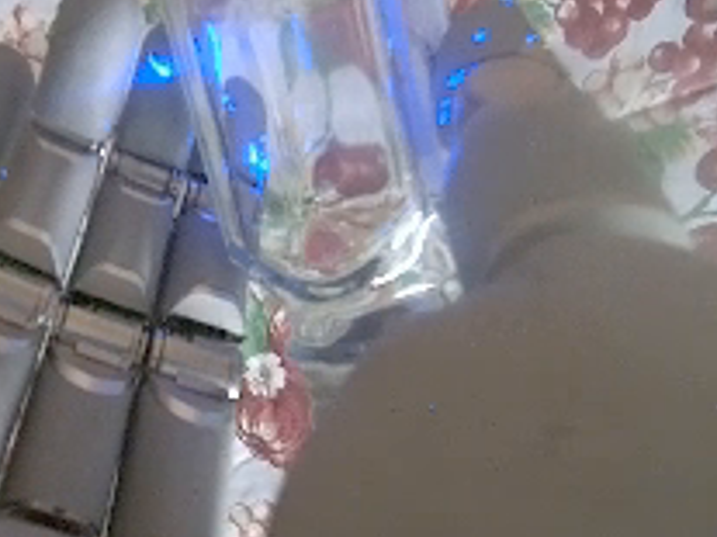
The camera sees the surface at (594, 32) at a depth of 54.2cm.
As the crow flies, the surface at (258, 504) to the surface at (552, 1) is 36.3cm.
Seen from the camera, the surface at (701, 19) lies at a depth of 55.2cm.
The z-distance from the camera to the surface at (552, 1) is 53.4cm.
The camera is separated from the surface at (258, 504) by 56.9cm.
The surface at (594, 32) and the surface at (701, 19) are 6.2cm apart.
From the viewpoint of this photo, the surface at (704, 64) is 55.6cm away.
